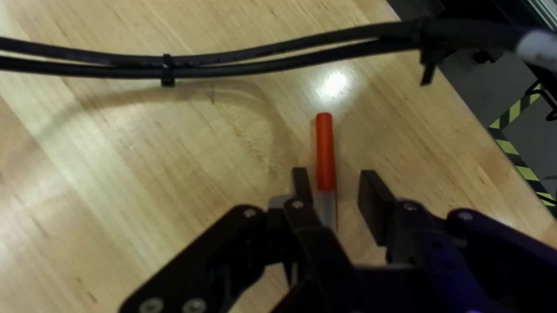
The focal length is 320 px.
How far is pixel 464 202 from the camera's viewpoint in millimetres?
189

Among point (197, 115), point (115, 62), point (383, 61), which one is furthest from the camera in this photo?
point (383, 61)

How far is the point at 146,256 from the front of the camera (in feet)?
0.522

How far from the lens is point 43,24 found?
164 mm

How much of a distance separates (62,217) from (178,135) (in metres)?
0.068

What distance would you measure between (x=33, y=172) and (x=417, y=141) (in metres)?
0.205

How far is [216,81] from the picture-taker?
6.88 inches

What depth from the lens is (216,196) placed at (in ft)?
0.550

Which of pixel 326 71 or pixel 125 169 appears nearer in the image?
pixel 125 169

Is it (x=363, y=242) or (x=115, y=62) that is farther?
(x=363, y=242)

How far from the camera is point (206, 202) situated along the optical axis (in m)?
0.166

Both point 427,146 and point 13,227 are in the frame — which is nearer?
point 13,227

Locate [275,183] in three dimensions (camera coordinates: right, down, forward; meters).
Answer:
(-0.002, 0.014, 0.173)

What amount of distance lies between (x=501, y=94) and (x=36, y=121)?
1727mm

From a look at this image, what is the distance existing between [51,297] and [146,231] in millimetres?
51

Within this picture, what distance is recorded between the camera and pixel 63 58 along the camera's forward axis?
14.6 cm

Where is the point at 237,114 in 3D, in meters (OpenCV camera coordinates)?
(-0.023, -0.023, 0.174)

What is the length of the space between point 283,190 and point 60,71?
0.397ft

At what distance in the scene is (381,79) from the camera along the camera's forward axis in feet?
0.624

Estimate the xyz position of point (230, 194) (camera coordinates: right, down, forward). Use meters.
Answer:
(-0.026, 0.020, 0.169)

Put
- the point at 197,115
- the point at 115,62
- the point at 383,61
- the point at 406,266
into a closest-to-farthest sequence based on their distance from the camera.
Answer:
1. the point at 406,266
2. the point at 115,62
3. the point at 197,115
4. the point at 383,61

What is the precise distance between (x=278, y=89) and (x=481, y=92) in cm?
156.7

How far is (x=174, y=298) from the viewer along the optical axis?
80 millimetres
